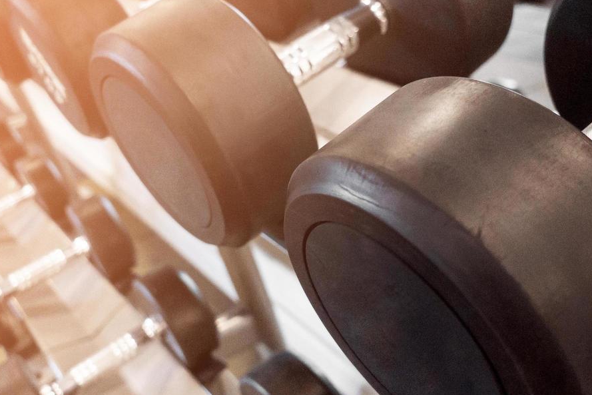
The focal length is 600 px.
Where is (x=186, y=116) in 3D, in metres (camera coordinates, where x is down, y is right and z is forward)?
(-0.08, -0.11, 0.58)

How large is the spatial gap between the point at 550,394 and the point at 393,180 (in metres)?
0.15

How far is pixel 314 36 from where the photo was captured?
2.54 ft

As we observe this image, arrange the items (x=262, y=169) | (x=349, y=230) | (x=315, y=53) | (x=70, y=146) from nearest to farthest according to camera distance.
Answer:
(x=349, y=230), (x=262, y=169), (x=315, y=53), (x=70, y=146)

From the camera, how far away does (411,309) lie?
1.27 feet

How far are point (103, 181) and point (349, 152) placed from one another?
1438mm

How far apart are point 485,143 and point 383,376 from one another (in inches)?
8.5

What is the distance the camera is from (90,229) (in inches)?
42.9

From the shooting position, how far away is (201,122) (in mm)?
580

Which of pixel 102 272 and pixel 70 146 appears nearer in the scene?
pixel 102 272

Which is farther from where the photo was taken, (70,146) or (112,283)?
(70,146)

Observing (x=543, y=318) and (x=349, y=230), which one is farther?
(x=349, y=230)

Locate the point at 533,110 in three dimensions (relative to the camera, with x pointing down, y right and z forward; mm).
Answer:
(-57, 156, 388)

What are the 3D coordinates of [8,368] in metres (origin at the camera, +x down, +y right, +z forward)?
(0.24, -0.40, 0.85)

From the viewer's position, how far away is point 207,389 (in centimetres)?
95

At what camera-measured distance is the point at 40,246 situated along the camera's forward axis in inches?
49.8

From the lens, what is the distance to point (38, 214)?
1.32m

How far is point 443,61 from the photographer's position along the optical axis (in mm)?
781

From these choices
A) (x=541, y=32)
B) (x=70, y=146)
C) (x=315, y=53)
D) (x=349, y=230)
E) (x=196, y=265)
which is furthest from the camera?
(x=70, y=146)

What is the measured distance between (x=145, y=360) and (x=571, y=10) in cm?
79

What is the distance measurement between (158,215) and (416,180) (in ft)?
3.49

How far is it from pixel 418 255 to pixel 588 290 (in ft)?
0.33

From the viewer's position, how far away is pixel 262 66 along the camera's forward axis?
24.2 inches
